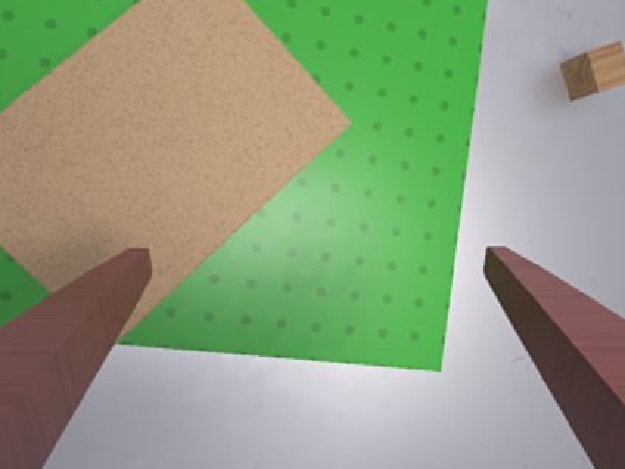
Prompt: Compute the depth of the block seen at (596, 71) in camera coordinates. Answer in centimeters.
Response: about 27.5 cm

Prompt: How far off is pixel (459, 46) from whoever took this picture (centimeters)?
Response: about 28.5 cm

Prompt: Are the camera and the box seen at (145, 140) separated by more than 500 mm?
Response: nope

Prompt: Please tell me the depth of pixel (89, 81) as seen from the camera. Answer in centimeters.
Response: about 21.0 cm

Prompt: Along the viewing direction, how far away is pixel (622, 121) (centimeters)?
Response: about 30.7 cm

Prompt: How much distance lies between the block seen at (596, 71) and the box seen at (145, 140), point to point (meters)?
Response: about 0.248 m

